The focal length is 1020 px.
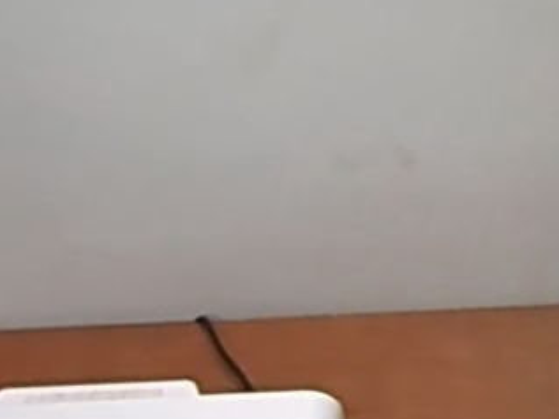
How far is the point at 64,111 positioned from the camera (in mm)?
1127

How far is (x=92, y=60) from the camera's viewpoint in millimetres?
1104

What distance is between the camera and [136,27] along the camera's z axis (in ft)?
3.47

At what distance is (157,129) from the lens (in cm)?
113.0

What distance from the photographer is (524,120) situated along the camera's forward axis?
1.05 meters

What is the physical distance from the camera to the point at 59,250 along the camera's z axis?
1.24m

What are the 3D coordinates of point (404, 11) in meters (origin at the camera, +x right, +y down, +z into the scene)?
(0.125, -0.197, 1.030)

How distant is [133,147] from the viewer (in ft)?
3.76

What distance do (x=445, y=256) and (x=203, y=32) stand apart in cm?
34.4

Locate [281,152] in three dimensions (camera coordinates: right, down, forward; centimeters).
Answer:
(0.5, -6.1, 112.6)

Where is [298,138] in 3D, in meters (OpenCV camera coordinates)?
(0.023, -0.075, 1.110)

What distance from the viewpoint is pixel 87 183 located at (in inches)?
46.30

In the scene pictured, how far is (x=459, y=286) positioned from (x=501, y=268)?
0.05 meters

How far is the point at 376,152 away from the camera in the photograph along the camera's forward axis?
3.555 feet
